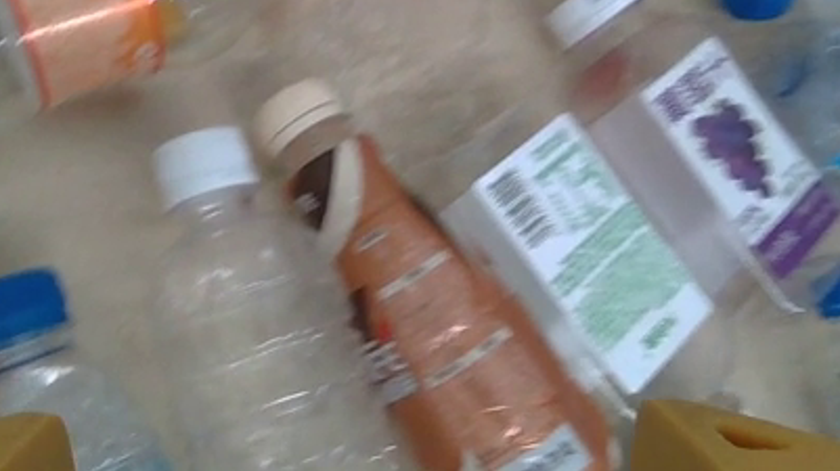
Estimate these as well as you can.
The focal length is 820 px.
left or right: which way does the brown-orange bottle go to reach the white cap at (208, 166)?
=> Left
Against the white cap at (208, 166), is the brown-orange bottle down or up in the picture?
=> Down
